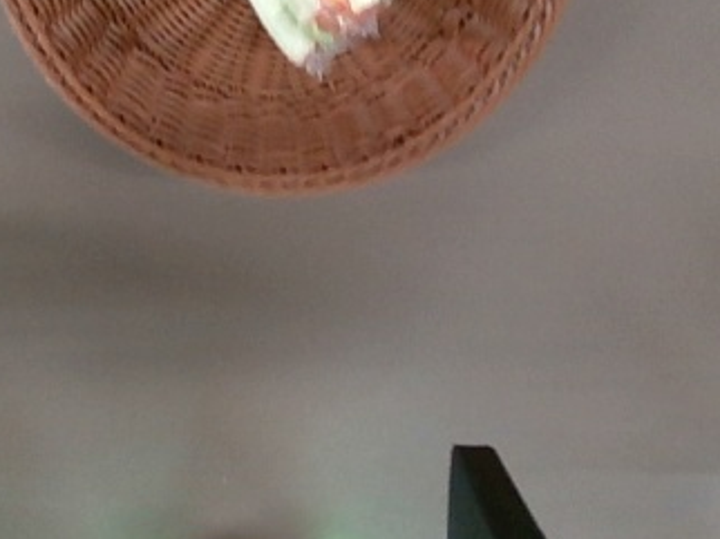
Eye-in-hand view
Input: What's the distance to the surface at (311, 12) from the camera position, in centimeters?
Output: 35.3 cm.
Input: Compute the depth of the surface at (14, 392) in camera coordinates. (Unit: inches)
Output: 24.1 in.
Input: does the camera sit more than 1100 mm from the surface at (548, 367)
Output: No.
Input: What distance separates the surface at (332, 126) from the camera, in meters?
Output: 0.489 m.
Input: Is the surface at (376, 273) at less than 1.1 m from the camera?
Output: Yes.
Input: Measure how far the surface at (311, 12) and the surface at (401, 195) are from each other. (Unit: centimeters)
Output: 20.9 cm.
